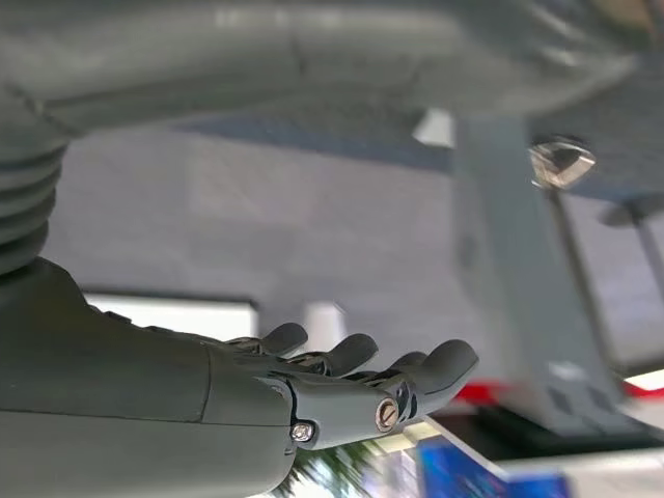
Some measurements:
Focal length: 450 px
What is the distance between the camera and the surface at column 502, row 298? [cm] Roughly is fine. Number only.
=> 110
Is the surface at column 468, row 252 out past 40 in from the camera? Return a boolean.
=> true
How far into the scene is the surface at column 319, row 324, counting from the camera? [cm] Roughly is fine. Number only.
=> 297
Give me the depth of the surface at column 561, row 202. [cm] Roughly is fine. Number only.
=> 188
